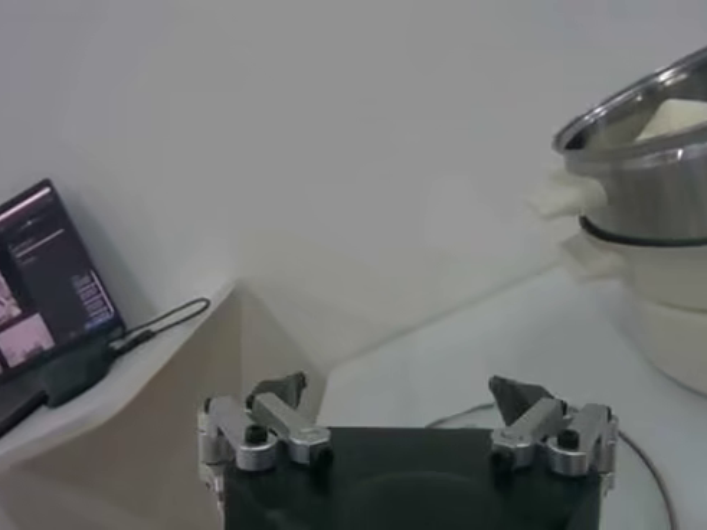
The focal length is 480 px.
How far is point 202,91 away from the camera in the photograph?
0.69 m

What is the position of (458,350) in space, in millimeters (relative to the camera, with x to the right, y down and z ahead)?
(141, 114, 625)

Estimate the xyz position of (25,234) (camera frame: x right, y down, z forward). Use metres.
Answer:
(-0.501, -0.047, 0.749)

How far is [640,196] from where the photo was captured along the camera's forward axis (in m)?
0.31

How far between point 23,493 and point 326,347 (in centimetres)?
68.2

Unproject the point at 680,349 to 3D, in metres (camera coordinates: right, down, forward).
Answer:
(0.256, 0.066, 0.352)

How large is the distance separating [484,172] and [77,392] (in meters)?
0.57

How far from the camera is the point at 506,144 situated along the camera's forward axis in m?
0.65

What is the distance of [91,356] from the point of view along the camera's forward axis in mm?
550

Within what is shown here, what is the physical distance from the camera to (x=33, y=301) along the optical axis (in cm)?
76.6

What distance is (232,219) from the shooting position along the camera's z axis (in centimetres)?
73.9

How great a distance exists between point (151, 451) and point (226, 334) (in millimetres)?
286

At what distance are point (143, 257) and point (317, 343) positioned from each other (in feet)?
1.02

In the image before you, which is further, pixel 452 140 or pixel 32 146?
pixel 32 146

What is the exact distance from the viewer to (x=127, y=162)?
73.7 centimetres

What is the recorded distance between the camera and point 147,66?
69.3 cm

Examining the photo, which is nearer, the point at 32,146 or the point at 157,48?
the point at 157,48

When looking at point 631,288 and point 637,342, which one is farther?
point 637,342

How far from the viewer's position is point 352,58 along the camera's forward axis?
0.65m

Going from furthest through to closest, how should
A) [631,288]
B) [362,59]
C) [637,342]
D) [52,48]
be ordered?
[52,48] → [362,59] → [637,342] → [631,288]

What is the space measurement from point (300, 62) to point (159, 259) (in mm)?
378

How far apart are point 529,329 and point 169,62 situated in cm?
61.6

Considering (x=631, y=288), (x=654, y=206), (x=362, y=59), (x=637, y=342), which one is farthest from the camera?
(x=362, y=59)
